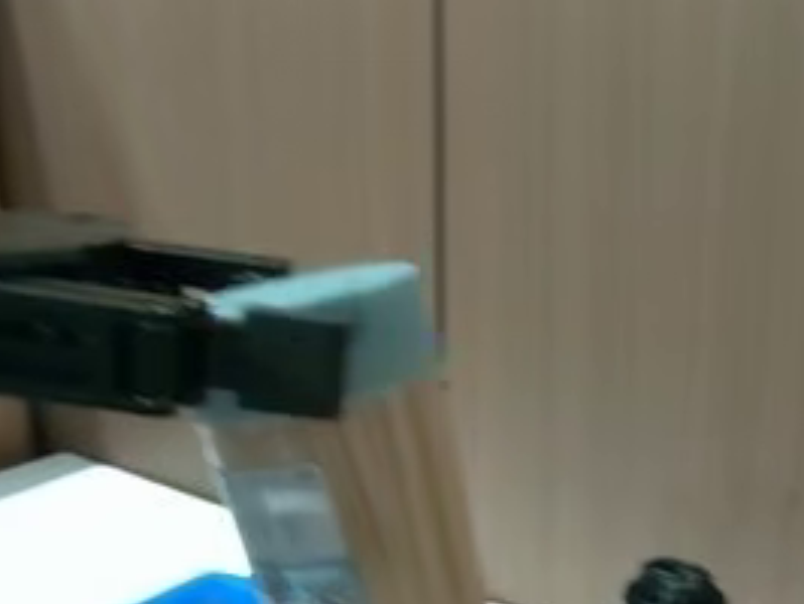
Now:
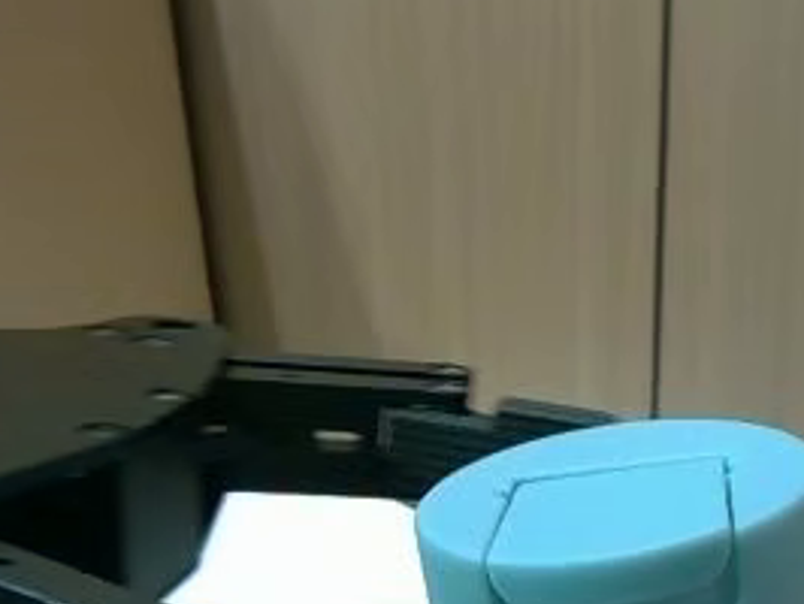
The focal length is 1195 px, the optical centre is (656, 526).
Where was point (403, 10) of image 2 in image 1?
[202, 41]
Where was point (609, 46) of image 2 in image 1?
[389, 76]
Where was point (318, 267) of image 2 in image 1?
hidden
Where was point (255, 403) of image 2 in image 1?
[150, 269]
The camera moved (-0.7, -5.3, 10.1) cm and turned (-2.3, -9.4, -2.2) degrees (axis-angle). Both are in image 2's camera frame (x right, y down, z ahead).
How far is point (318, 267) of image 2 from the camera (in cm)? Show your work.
Same point in image 1: hidden, so can't triangulate
Depth by eye ≈ 78.3 cm
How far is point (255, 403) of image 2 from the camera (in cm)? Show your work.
Same point in image 1: (150, 269)
Lens distortion: small
Without the rotation = (150, 269) rotated by (2.3, 9.4, 2.2) degrees = (375, 218)
Disparity in y = 218 - 403 = -185 px
Pixels from centre = 218 - 526 = -308 px
Depth = (focal length × move down - pixels from centre × move ahead) / disparity = (1195 × (-5.3) - (-308) × 10.1) / (-185) = (-6333.5 - (-3110.8)) / (-185) = -3222.7 / (-185) = 17.4 cm
